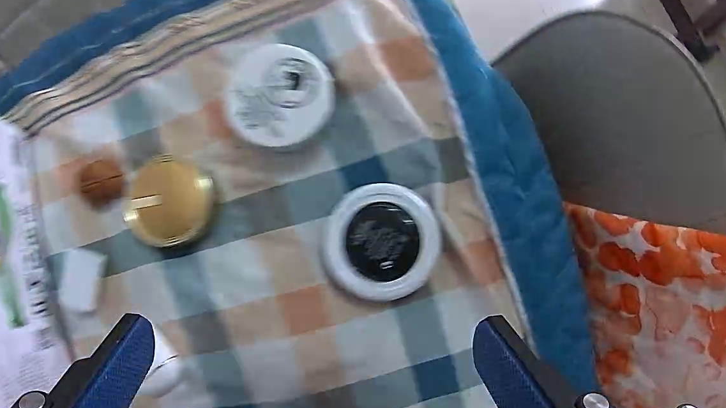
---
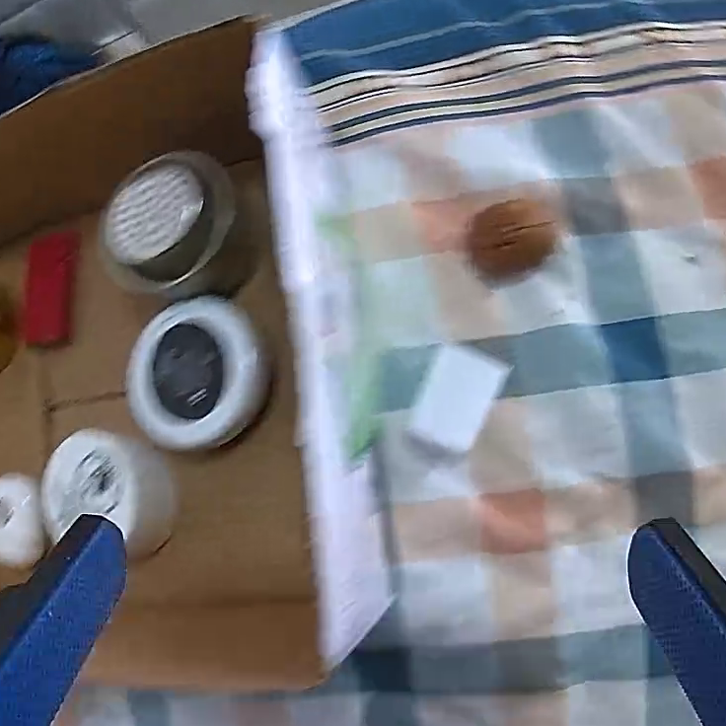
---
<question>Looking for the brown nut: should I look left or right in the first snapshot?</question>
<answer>left</answer>
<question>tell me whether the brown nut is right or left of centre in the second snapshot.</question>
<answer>right</answer>
